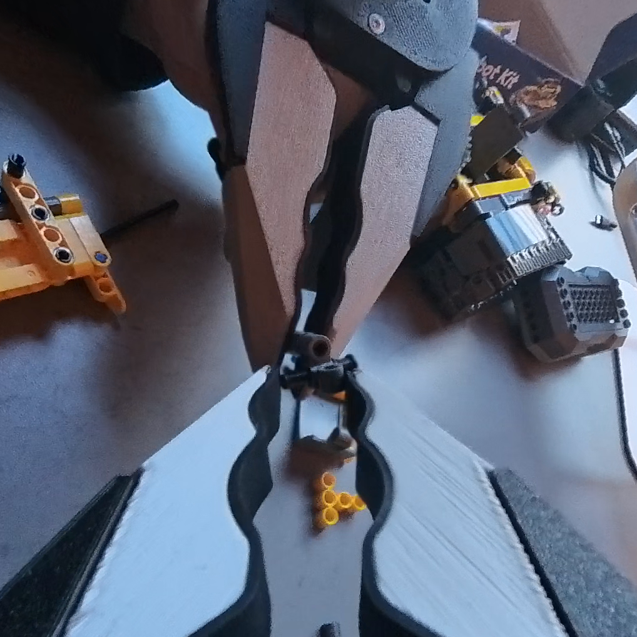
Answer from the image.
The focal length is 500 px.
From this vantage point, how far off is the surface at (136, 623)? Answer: Relative to the camera, the surface at (136, 623) sits at a depth of 6 centimeters.
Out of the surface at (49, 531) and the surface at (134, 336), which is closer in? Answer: Of the surface at (49, 531) and the surface at (134, 336), the lower depth value goes to the surface at (49, 531).
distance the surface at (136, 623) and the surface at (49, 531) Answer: The actual distance between the surface at (136, 623) and the surface at (49, 531) is close to 12 centimeters.
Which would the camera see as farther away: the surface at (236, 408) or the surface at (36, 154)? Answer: Of the surface at (236, 408) and the surface at (36, 154), the camera is farther from the surface at (36, 154).
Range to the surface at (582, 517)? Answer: The z-distance from the camera to the surface at (582, 517) is 30 centimeters.
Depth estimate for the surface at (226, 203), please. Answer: The surface at (226, 203) lies at roughly 16 centimeters from the camera.
